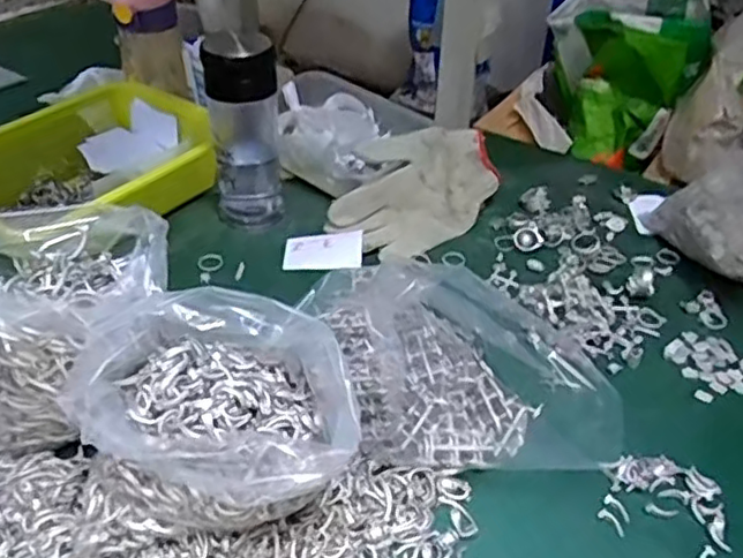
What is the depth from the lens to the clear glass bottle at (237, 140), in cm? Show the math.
Edge pixels: (234, 33), (258, 226)
True size parallel to the image plane ≈ 18.9 cm
Apparent size = √((258 - 234)² + (226 - 33)²) = 194 px
Focal length ≈ 740 px
Depth = focal length × true size / apparent size = 740 × 18.9 / 194 = 72.1 cm
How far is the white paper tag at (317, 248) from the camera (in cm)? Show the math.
Edge pixels: (283, 256), (362, 249)
True size parallel to the image plane ≈ 7.6 cm
Apparent size = √((362 - 283)² + (256 - 249)²) = 79 px
Depth = focal length × true size / apparent size = 740 × 7.6 / 79 = 71.2 cm
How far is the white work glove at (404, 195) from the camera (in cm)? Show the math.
Edge pixels: (337, 198), (490, 197)
True size parallel to the image plane ≈ 15.6 cm
Apparent size = √((490 - 337)² + (198 - 197)²) = 153 px
Depth = focal length × true size / apparent size = 740 × 15.6 / 153 = 75.5 cm
